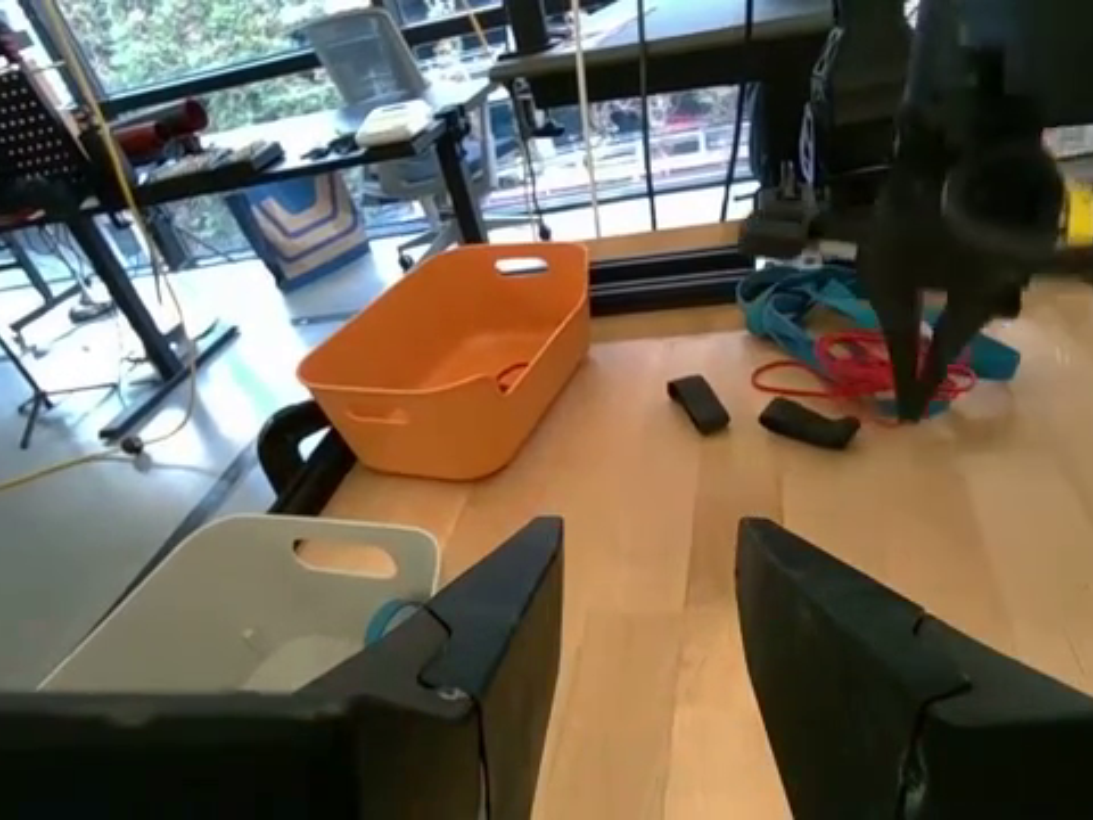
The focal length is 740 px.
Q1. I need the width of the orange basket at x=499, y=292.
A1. Maybe 0.214 m.

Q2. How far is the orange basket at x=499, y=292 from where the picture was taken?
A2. Looks like 0.594 m.

